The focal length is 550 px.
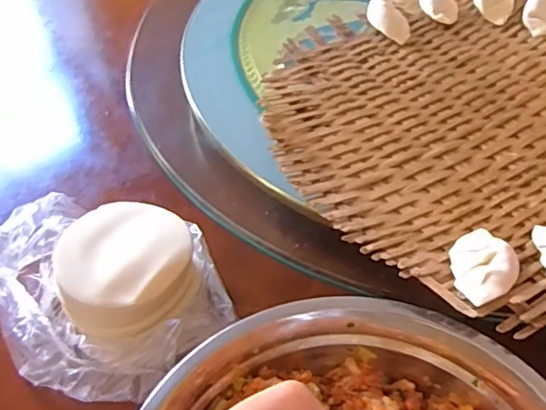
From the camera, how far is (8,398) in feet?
1.174

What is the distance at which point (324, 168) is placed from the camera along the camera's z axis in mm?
401

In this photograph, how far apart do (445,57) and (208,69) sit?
0.226 m

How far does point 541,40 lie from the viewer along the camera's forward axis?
53.3 centimetres

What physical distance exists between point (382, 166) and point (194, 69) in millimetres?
234

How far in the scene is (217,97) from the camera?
520 mm

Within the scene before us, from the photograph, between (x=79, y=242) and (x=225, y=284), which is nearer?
(x=79, y=242)

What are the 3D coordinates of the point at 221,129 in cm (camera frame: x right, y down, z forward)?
(-4.5, -6.5, 48.3)

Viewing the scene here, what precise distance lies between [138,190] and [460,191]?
273 mm

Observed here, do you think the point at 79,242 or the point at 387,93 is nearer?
the point at 79,242

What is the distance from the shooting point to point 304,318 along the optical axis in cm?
32.7

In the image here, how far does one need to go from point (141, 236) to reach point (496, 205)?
0.814 feet

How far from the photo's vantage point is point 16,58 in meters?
0.813

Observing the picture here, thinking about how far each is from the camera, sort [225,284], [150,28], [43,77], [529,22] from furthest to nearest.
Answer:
[43,77], [150,28], [529,22], [225,284]

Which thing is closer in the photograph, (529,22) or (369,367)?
(369,367)

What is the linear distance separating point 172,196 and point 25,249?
0.127m

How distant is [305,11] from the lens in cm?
61.4

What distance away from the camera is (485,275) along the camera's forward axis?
1.021ft

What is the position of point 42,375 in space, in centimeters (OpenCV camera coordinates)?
(-15.4, 11.4, 36.2)

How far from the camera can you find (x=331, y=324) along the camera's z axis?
330 millimetres

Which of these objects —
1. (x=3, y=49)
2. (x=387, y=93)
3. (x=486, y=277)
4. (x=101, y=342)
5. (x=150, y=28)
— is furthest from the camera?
(x=3, y=49)

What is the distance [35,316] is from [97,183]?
15.6 cm

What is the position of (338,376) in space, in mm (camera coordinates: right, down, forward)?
(41, 106, 335)
